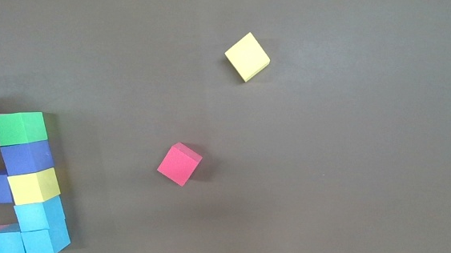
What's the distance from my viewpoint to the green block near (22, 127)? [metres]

The depth is 0.600 m.

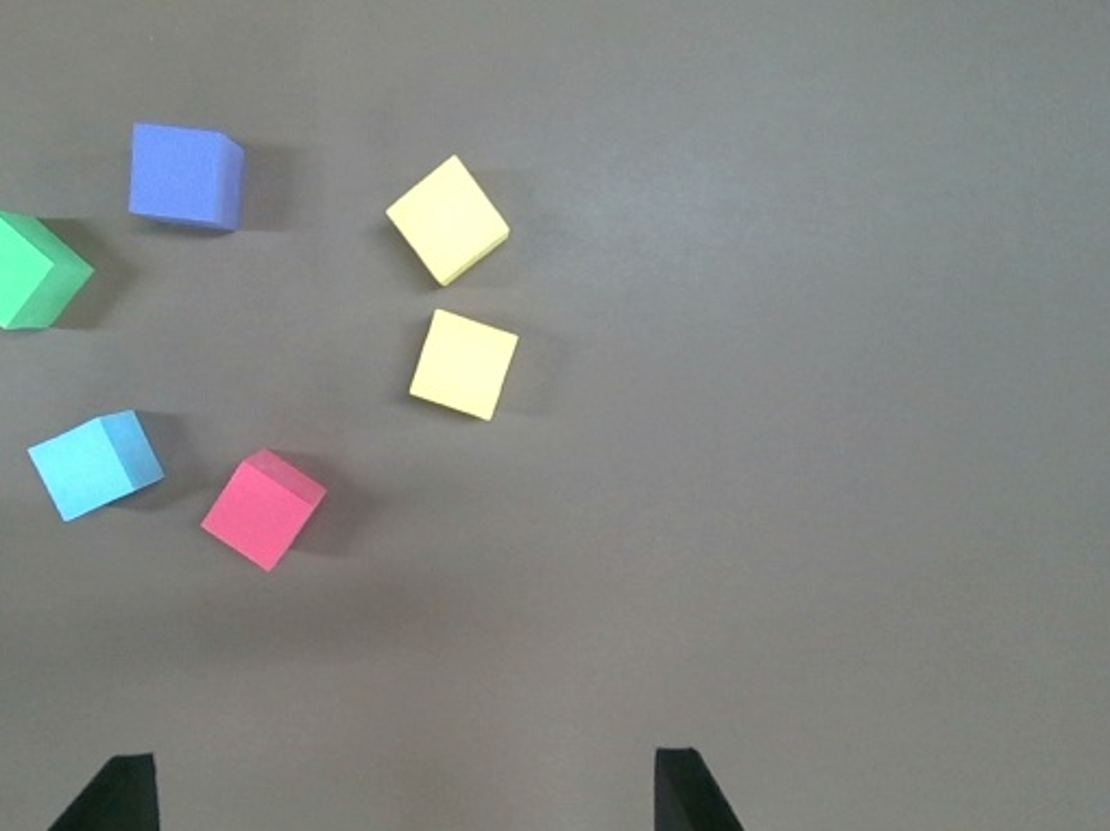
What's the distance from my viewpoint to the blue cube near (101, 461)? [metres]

The depth is 0.603 m.

